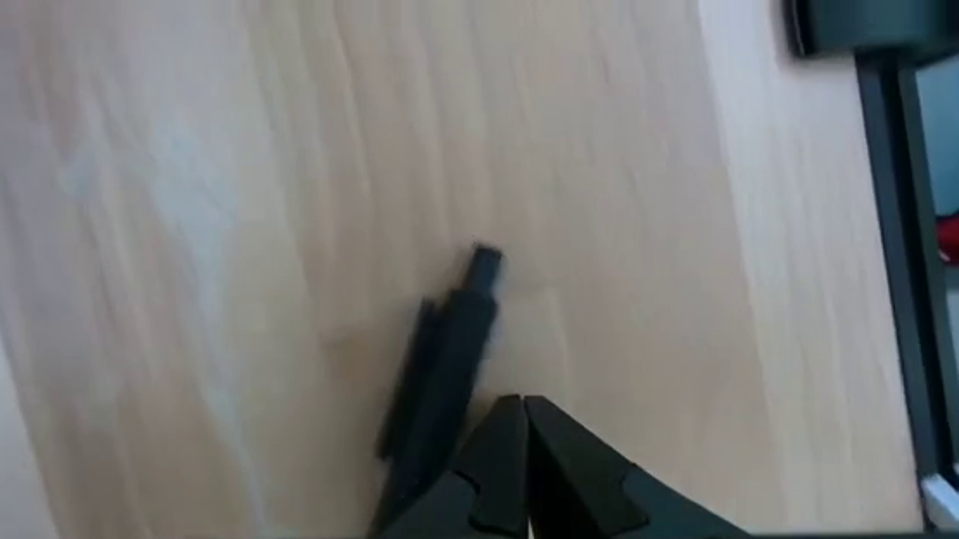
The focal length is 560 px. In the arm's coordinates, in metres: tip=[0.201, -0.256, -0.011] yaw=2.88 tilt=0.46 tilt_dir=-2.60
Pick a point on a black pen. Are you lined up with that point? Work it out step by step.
Black pen: pixel (432, 374)
Spot straight below the gripper: (515, 413)
Offset right in the image ≈ -0.021 m
Offset up in the image ≈ 0.011 m
Image right, in the arm's axes = (cos(yaw), sin(yaw)) = (cos(2.88), sin(2.88)) = (-0.966, 0.259)
Image up, in the arm's axes = (-sin(yaw), cos(yaw)) = (-0.259, -0.966)
Move = offset right × image right + offset up × image up = -0.021 × (-0.966, 0.259) + 0.011 × (-0.259, -0.966) = (0.017, -0.016) m
Goal = tip + move = (0.201, -0.256) + (0.017, -0.016) = (0.218, -0.272) m
Distance to move = √(0.017² + (-0.016)²) = 0.023 m
Lined up (within 0.02 m)? 0.023 ≥ 0.02, so no
